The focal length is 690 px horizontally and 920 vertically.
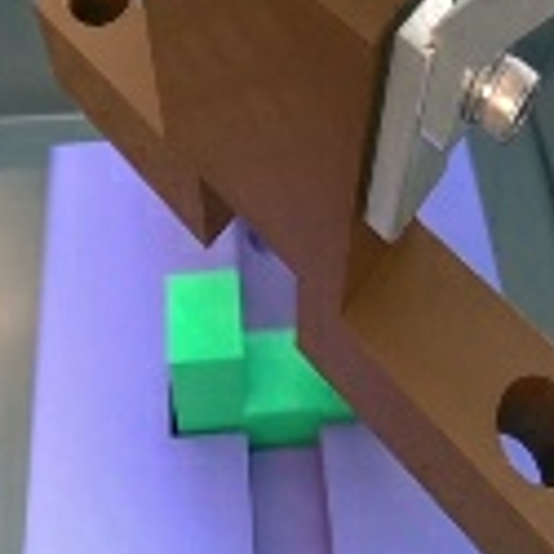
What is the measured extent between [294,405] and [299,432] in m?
0.019

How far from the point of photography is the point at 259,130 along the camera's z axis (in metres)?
0.141

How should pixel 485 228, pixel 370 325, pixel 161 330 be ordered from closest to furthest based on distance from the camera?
pixel 370 325 → pixel 161 330 → pixel 485 228

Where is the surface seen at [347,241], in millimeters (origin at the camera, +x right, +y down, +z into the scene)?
(14, -6, 140)

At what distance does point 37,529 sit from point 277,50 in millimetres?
231

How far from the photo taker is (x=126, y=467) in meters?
0.309

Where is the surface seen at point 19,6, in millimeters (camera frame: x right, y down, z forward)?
(-155, -122, 402)

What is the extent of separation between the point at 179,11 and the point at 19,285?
29.6 centimetres

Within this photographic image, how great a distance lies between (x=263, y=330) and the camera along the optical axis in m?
0.361

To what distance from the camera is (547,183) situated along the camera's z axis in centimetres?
44.5

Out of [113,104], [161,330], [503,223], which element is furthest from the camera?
[503,223]

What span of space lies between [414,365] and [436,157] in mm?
48

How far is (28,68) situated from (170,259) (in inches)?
6.25

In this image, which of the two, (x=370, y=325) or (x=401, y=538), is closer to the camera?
(x=370, y=325)

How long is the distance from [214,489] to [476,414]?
0.173 m

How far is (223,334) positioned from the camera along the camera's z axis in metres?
0.276

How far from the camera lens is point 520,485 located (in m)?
0.152

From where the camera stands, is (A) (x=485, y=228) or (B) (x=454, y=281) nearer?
(B) (x=454, y=281)

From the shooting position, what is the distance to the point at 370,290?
166 millimetres

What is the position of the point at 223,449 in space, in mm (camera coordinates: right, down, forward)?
(-24, 58, 314)

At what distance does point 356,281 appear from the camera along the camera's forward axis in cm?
16.0

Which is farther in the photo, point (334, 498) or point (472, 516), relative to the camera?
point (334, 498)

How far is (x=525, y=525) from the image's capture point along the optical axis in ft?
0.495
